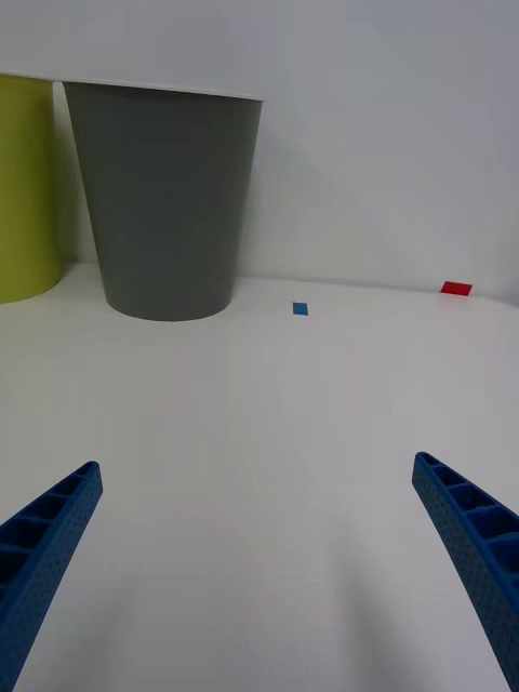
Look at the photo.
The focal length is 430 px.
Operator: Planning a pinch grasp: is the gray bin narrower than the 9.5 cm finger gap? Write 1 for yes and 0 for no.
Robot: 0
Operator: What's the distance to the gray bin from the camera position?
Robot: Measured from the camera, the gray bin is 41.6 cm away.
